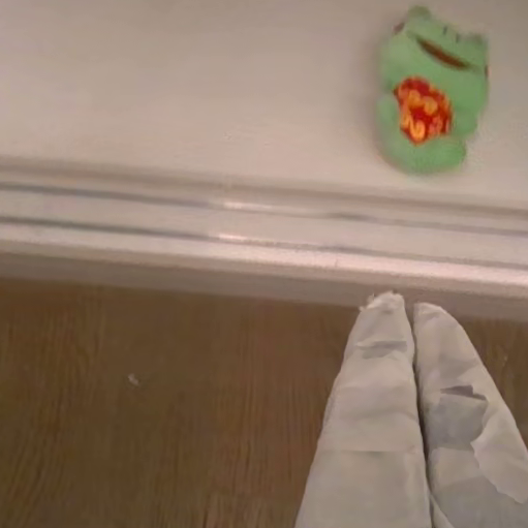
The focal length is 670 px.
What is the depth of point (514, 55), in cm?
78.9
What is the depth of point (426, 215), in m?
0.719
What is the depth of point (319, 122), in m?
0.743
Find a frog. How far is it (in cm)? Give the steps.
Pixel: (435, 55)
Opposite edges: (381, 87), (486, 93)
Apparent size = √((486 − 381)² + (93 − 87)²) = 105 px
Real size ≈ 11.2 cm
Distance = focal length × real size / apparent size = 670 × 11.2 / 105 = 71.5 cm
